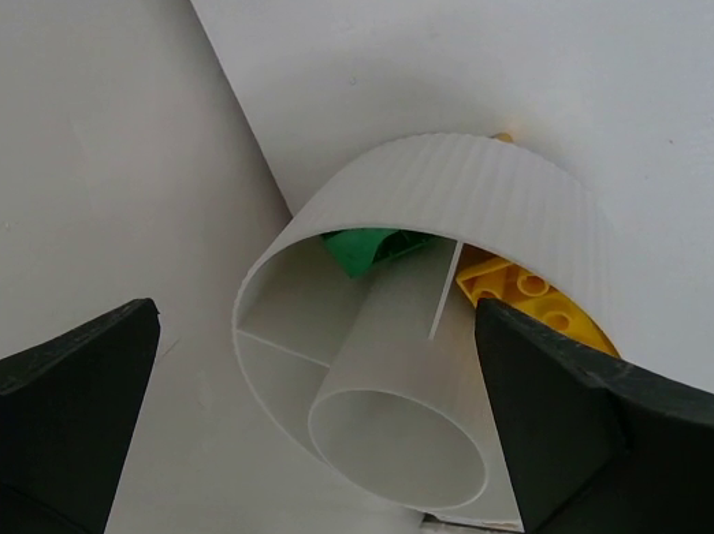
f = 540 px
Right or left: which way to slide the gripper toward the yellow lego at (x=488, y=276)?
right
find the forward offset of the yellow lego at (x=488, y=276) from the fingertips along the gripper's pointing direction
0.017m
